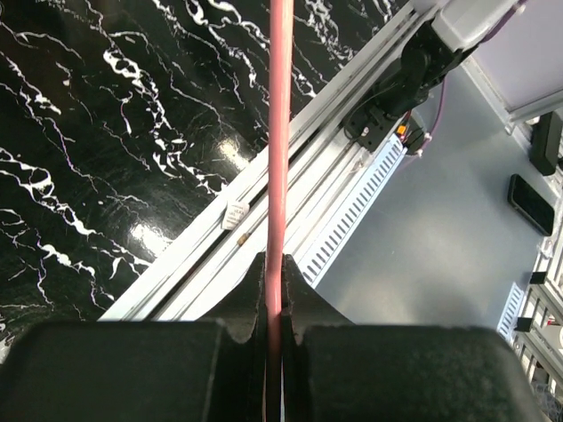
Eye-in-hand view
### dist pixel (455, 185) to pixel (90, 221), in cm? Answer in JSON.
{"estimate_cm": 58.2}

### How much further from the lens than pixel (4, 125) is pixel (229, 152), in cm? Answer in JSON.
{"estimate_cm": 10.3}

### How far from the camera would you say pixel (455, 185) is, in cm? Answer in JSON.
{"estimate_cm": 62.4}

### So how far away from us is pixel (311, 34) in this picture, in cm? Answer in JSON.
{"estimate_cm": 53.7}

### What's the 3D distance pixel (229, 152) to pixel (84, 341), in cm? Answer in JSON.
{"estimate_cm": 41.4}

